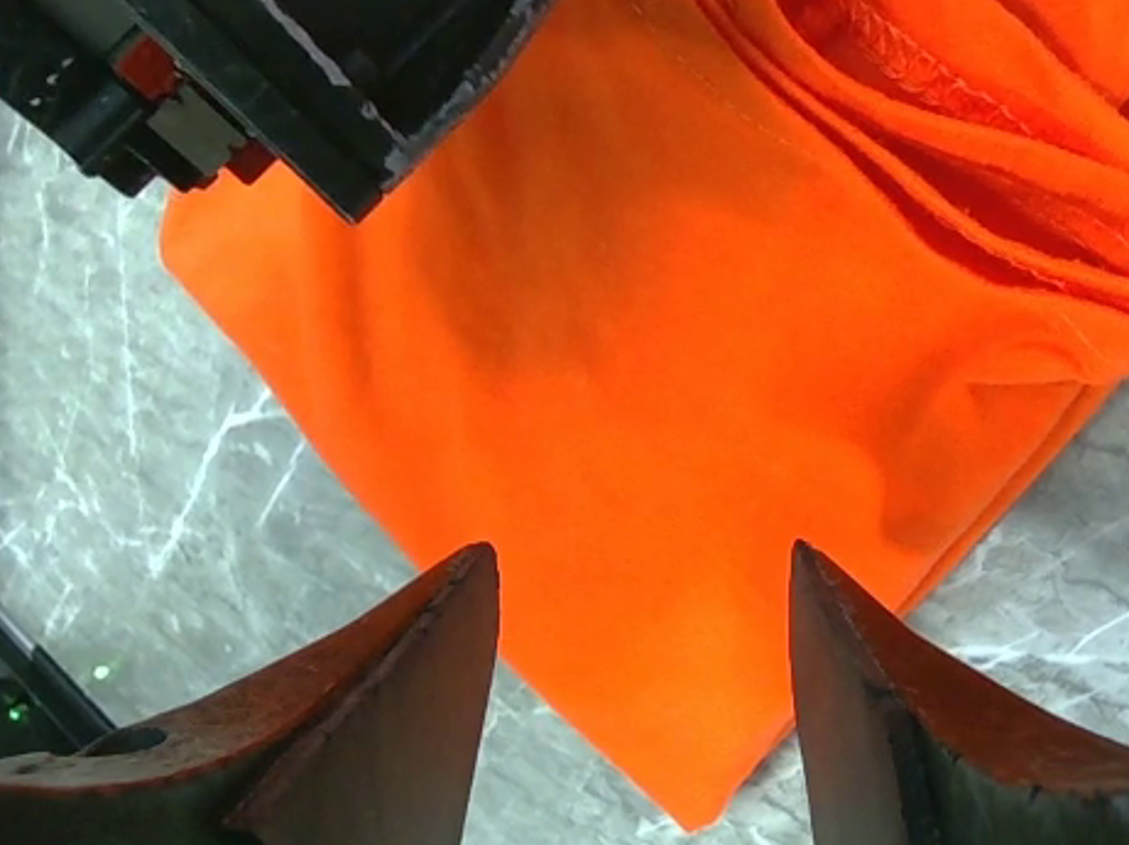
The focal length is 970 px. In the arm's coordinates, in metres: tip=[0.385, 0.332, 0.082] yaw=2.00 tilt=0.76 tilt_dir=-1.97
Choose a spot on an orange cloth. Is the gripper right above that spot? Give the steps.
Orange cloth: pixel (819, 219)
Where the gripper would land: (779, 475)
Gap right in the picture: about 0.009 m
Gap up in the picture: about 0.050 m
Picture right, in the arm's axes = (cos(yaw), sin(yaw)) = (cos(2.00), sin(2.00)) = (-0.416, 0.909)
Picture up, in the arm's axes = (-sin(yaw), cos(yaw)) = (-0.909, -0.416)
Move = gap right * picture right + gap up * picture up = 0.009 * (-0.416, 0.909) + 0.050 * (-0.909, -0.416) = (-0.049, -0.013) m
New position = tip + move = (0.385, 0.332) + (-0.049, -0.013) = (0.336, 0.319) m
Distance to move = sqrt((-0.049)^2 + (-0.013)^2) = 0.051 m
Lined up (within 0.02 m)? 0.051 >= 0.02, so no
